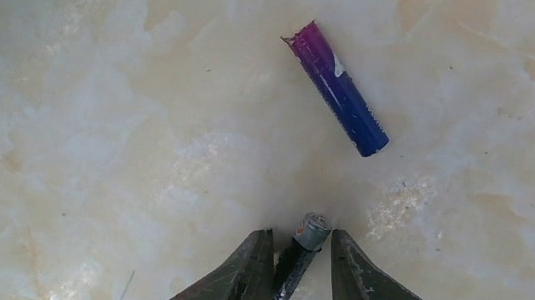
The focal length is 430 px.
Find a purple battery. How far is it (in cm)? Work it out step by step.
Pixel: (309, 45)
Edge pixels: (299, 31), (379, 150)
Size in the image = √((379 − 299)² + (150 − 31)²) = 143 px
Actual size ≈ 4.3 cm
Distance from the camera = focal length × actual size ÷ size in the image = 430 × 4.3 ÷ 143 = 12.9 cm
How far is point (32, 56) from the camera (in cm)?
13.3
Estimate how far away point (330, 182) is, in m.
0.146
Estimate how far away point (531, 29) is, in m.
0.134
